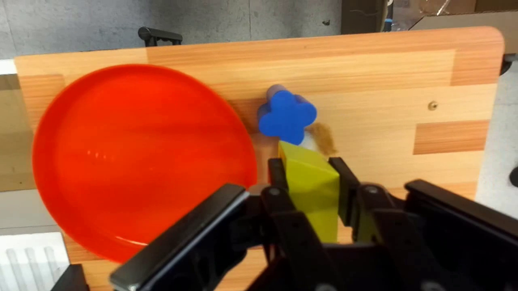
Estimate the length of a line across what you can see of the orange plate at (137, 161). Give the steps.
Actual size ≈ 17.9 cm
Edge pixels: (45, 204), (221, 98)
Apparent size = √((221 - 45)² + (204 - 98)²) = 205 px
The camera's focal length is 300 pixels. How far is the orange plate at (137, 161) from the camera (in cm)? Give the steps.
Distance from the camera = focal length × actual size / apparent size = 300 × 17.9 / 205 = 26.2 cm
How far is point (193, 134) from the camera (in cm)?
25.5
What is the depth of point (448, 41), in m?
0.248
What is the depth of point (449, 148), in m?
0.272
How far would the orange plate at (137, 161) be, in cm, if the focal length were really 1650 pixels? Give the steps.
Distance from the camera = focal length × actual size / apparent size = 1650 × 17.9 / 205 = 144.1 cm
